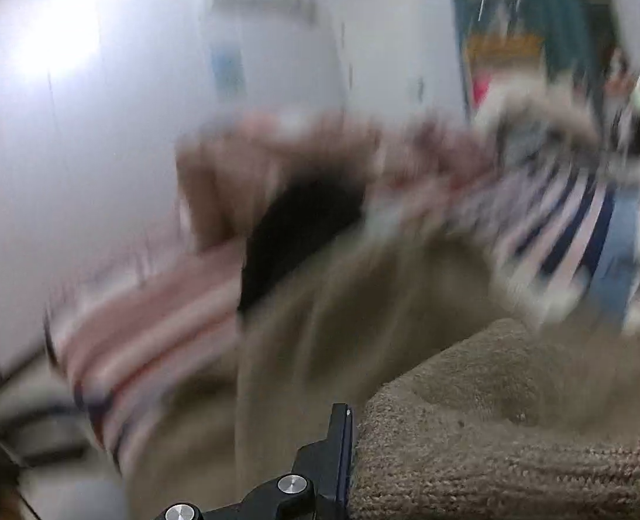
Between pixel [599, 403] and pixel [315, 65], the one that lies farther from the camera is pixel [315, 65].
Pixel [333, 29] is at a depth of 330 centimeters.
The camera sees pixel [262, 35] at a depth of 275 centimeters.
